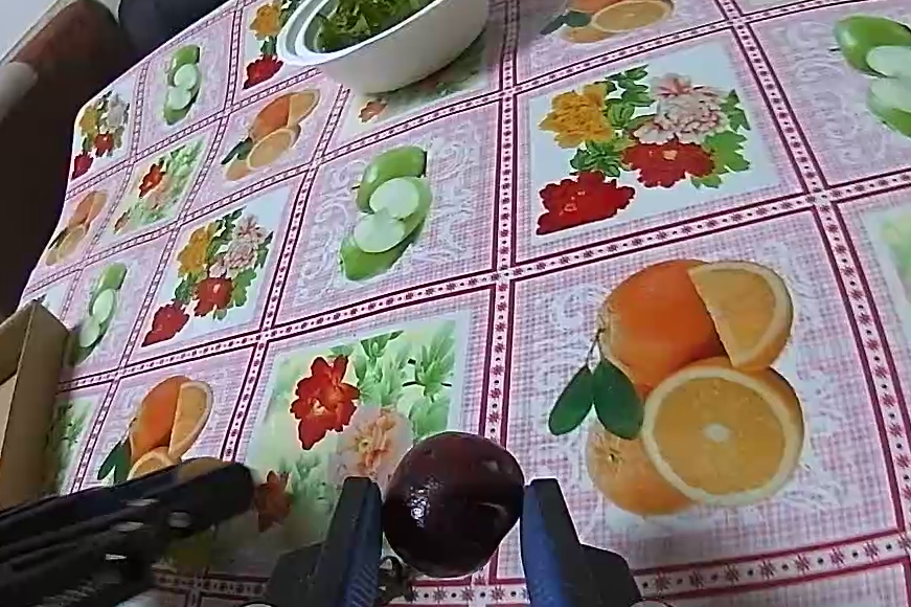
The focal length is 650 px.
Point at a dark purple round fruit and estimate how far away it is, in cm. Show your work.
Pixel: (454, 496)
Endpoints: (407, 562), (493, 443)
Apparent size = sqrt((493 - 407)**2 + (562 - 443)**2) = 147 px
True size ~ 2.8 cm
Distance from the camera = focal length * true size / apparent size = 650 * 2.8 / 147 = 12.4 cm
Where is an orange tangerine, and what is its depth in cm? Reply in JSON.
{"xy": [721, 430], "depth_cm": 17.1}
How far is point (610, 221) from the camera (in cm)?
23.9
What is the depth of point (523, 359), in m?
0.221
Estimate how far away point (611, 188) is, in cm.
24.8
